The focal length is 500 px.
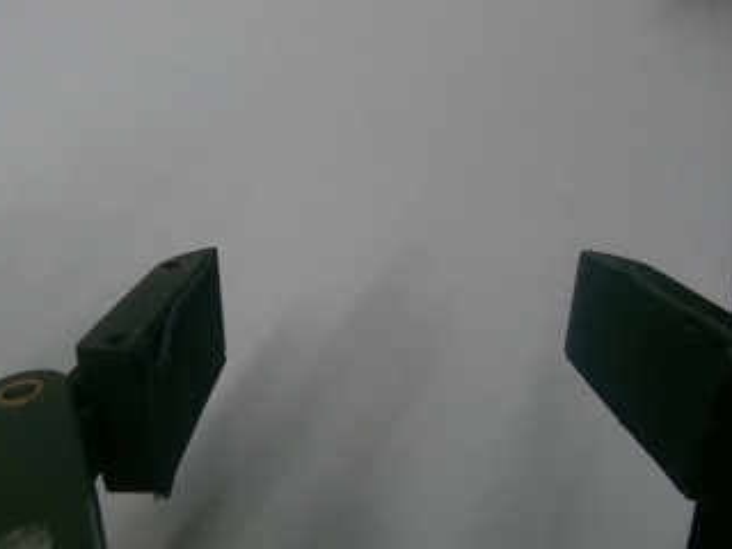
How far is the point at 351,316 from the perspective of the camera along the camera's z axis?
14.3 centimetres

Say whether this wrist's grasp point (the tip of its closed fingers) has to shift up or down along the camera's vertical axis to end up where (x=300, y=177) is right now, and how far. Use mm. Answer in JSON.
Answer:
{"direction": "up", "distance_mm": 34}

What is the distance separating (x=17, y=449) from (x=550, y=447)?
126mm

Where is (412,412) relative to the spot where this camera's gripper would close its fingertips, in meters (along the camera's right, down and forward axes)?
(0.007, 0.035, 0.022)

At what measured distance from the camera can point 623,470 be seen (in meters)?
0.138

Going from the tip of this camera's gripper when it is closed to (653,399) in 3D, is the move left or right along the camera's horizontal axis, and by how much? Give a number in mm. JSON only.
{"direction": "right", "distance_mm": 41}

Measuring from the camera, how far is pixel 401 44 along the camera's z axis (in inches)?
7.97

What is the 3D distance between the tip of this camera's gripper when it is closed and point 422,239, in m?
0.052

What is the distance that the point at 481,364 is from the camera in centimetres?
14.4

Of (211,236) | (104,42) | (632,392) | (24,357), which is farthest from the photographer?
(104,42)

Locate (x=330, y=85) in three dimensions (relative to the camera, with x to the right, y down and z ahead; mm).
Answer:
(-13, -70, 184)

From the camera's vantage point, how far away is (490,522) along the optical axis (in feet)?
0.411

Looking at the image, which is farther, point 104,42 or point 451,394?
point 104,42

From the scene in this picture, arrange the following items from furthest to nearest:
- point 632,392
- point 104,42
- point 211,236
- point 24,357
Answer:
point 104,42, point 211,236, point 24,357, point 632,392

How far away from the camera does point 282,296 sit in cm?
14.1

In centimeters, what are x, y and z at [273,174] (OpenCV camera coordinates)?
(-3.0, -3.2, 16.0)

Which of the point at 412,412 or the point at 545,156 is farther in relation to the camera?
the point at 545,156

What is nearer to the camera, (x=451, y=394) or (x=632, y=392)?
(x=632, y=392)

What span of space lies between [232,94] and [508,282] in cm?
11.4

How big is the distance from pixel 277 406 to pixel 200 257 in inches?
2.08

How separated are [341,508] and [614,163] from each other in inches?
6.33

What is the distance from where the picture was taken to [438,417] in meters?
0.135

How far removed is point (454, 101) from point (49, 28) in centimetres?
14.9

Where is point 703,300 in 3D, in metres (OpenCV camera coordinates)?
(0.054, 0.004, 0.081)

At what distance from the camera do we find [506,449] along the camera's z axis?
0.441 ft

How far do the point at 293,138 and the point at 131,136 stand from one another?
0.172 ft

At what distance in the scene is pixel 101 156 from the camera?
5.93 inches
